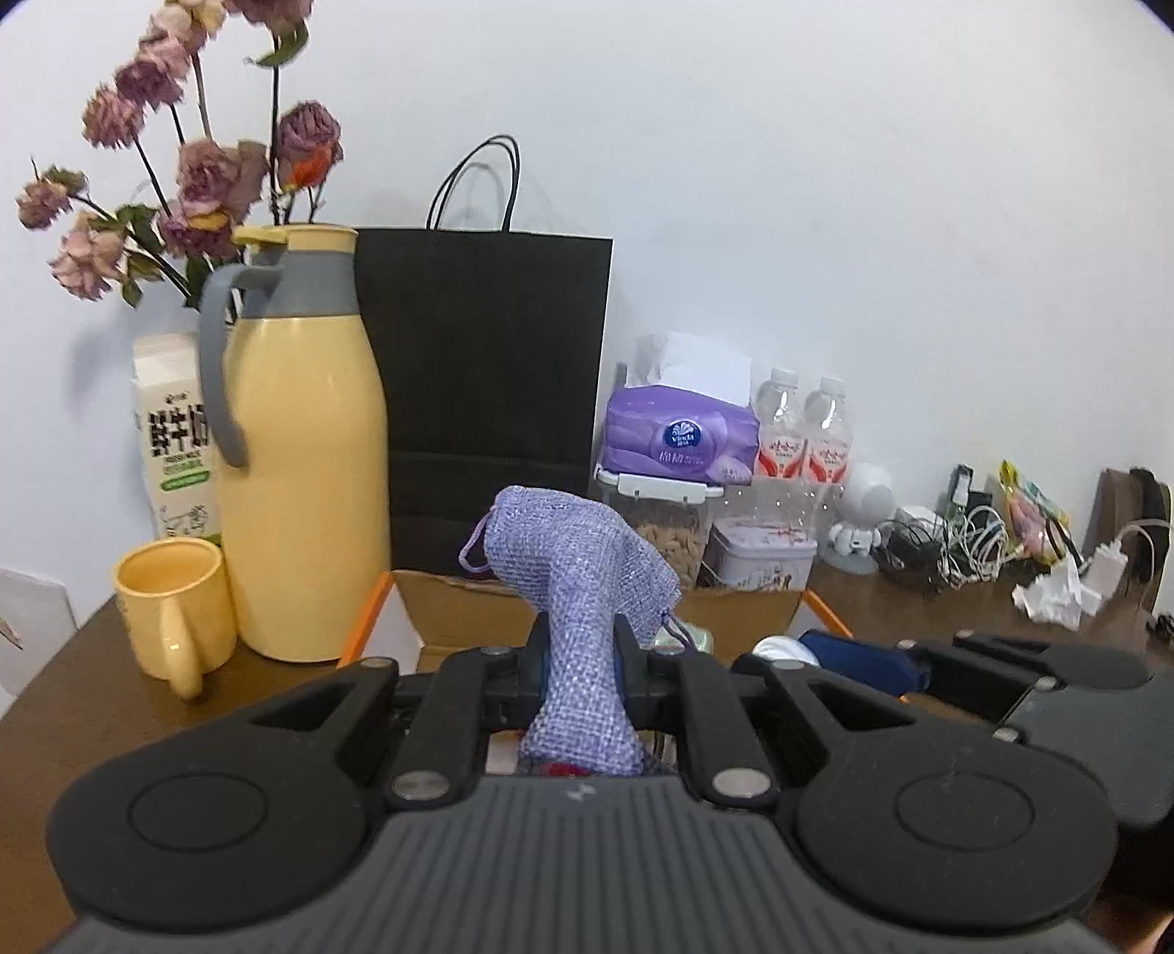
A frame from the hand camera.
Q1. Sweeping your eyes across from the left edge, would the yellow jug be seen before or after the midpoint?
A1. Before.

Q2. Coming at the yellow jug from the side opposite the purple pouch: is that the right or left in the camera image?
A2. Left.

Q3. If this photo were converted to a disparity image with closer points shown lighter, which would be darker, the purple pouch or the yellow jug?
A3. The purple pouch.

